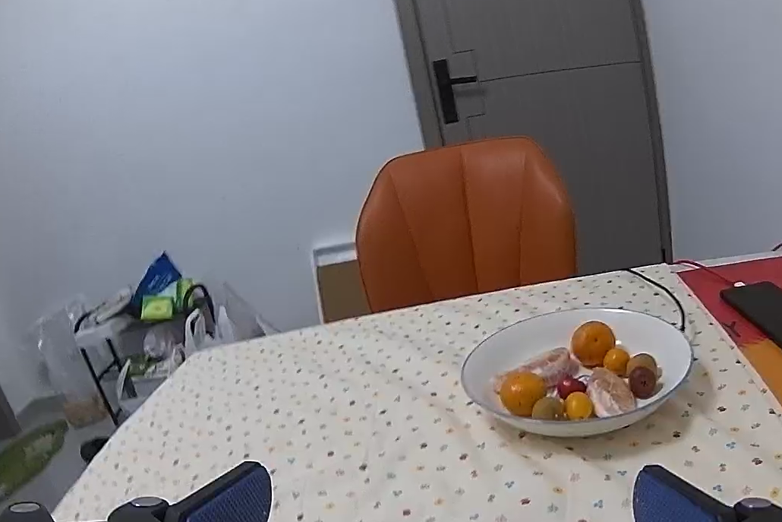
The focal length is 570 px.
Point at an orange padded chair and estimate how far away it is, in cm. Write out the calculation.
Location: (468, 223)
Edges: (355, 239), (570, 200)
Apparent size = sqrt((570 - 355)^2 + (239 - 200)^2) = 219 px
Real size ≈ 46.7 cm
Distance from the camera = focal length * real size / apparent size = 570 * 46.7 / 219 = 121.5 cm
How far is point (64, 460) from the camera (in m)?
2.039
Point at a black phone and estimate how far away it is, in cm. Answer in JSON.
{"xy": [780, 317], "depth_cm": 53.9}
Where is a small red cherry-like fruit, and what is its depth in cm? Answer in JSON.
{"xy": [571, 387], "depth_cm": 48.1}
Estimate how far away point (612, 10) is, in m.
1.787
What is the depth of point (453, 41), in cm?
185.3
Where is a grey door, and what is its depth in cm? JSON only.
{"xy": [533, 6], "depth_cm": 179.6}
